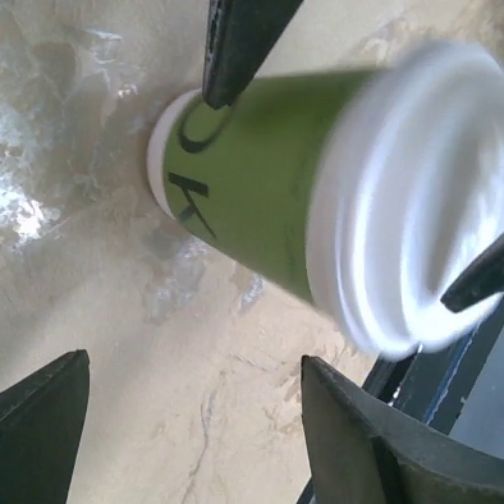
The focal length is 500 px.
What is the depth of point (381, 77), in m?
0.121
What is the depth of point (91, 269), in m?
0.204
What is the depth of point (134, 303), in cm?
22.1
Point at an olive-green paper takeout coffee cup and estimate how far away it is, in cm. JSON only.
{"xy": [356, 186], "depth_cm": 11.5}
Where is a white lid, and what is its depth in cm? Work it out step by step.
Position in the image: (435, 160)
Opposite edges: (359, 346), (485, 51)
Apparent size = sqrt((485 - 359)^2 + (346 - 51)^2) = 321 px
Actual size ≈ 8.2 cm
Depth = focal length * actual size / apparent size = 500 * 8.2 / 321 = 12.8 cm
